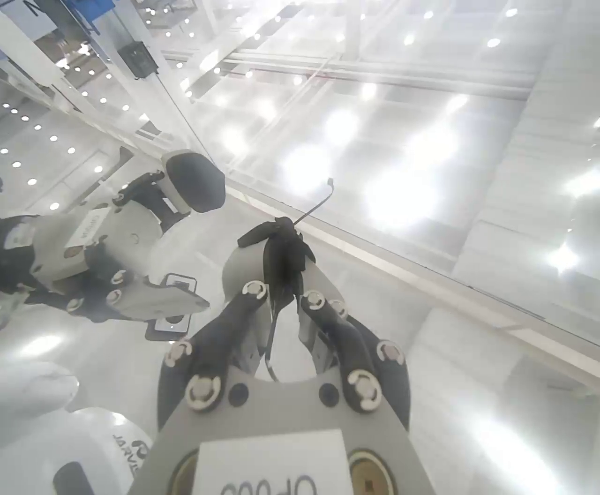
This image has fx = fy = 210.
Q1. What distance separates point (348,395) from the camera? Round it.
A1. Looks like 2 inches.

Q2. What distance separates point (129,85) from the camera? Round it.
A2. Looks like 180 inches.

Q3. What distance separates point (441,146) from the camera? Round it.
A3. Looks like 172 inches.

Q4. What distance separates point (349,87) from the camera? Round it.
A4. Looks like 202 inches.

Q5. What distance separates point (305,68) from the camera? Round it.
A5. Looks like 217 inches.

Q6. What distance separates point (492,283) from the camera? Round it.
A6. Looks like 156 inches.

